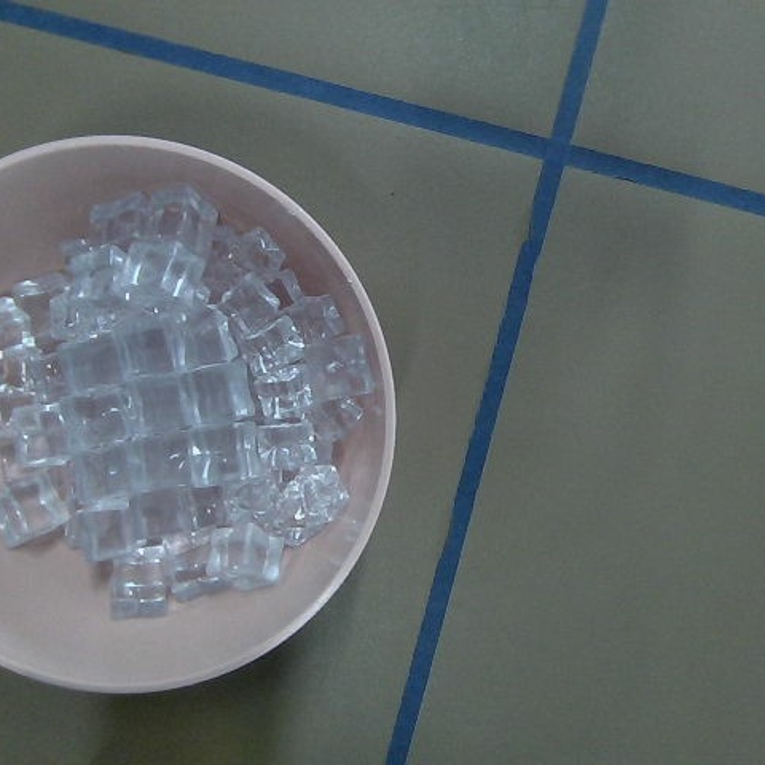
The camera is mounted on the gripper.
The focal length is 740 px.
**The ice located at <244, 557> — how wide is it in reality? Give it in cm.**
3.0 centimetres.

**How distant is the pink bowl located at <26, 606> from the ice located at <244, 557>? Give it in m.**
0.089 metres.

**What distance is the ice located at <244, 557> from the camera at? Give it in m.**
0.311 metres.

